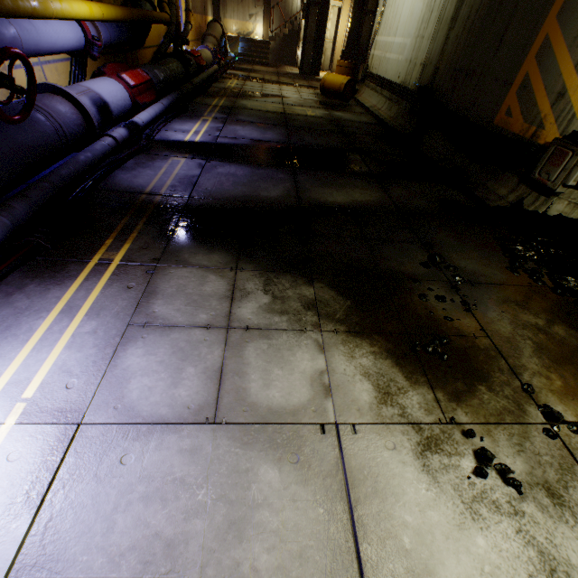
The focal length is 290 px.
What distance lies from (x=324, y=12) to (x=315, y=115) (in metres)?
11.8

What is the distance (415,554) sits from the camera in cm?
139

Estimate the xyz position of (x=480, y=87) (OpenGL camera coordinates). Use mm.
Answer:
(3795, 4011, -5742)

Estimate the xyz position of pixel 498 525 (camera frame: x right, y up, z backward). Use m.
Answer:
(1.10, -1.24, -1.51)

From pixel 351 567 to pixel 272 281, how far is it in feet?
6.68

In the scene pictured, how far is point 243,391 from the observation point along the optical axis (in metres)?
1.91

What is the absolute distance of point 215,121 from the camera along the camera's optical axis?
697 cm

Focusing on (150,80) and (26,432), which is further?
(150,80)

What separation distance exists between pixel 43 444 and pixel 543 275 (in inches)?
186

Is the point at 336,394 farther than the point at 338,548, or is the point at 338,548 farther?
the point at 336,394

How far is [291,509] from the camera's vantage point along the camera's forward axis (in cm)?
147

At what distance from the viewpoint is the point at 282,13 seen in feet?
61.6

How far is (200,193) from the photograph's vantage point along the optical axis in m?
4.00

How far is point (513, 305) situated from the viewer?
9.55 feet

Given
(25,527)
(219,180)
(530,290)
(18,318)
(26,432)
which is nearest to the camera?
(25,527)

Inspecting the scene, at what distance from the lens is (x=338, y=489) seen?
1553mm

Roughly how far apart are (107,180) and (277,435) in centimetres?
410

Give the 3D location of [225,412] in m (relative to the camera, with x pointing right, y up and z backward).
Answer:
(-0.40, -0.77, -1.80)

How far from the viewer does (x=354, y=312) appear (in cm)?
258

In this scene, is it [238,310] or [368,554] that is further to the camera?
[238,310]

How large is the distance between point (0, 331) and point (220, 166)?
3760mm

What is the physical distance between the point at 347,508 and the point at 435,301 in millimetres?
2026

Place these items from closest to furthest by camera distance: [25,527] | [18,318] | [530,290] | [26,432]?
[25,527]
[26,432]
[18,318]
[530,290]
